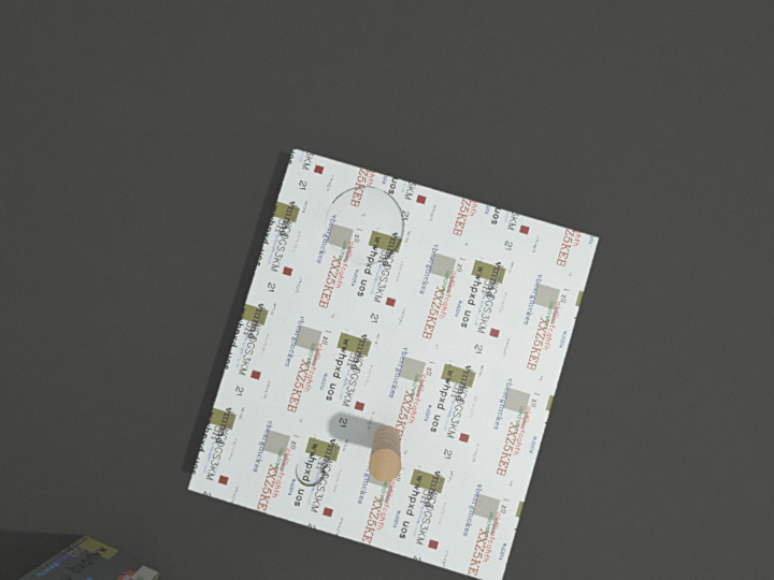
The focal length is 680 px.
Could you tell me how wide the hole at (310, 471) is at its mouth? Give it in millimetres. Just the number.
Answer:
15
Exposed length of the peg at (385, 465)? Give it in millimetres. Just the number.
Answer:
66
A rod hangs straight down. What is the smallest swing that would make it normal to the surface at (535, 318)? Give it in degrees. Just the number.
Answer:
0
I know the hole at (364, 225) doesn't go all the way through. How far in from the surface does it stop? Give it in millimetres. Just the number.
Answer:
4
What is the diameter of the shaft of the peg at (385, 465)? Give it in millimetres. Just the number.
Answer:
13
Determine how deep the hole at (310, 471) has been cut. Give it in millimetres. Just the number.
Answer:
5
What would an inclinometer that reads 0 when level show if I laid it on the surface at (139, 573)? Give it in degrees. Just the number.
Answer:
90
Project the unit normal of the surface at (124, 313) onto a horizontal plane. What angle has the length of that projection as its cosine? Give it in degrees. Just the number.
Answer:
90
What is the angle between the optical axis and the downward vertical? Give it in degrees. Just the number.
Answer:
3
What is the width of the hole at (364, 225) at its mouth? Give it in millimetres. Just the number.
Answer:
40
